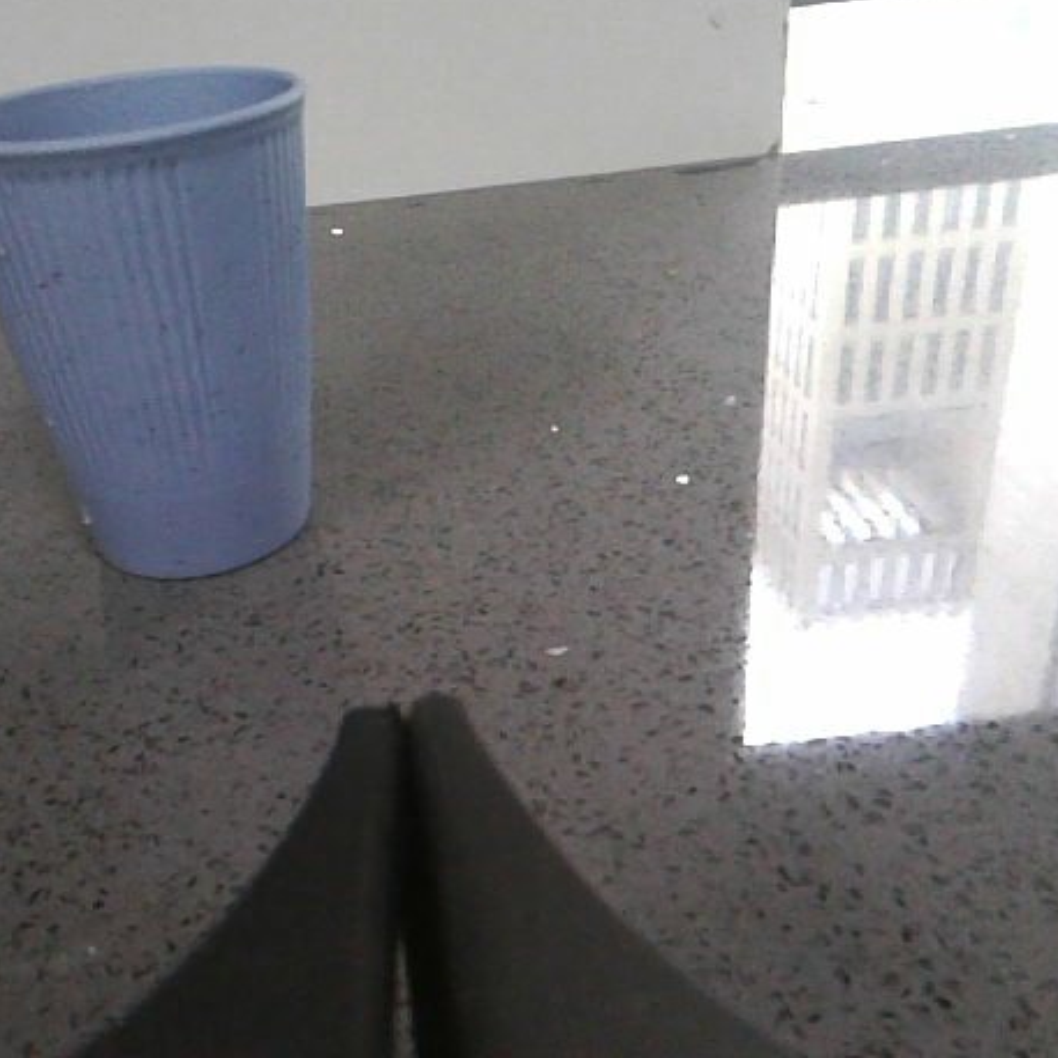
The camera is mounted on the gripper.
How wide is the pale blue ribbed cup, for grasping purposes in mm? Tell me briefly.
Approximately 66 mm.
Estimate the actual length of the pale blue ribbed cup. [mm] Answer in a sentence.
I make the pale blue ribbed cup about 121 mm.
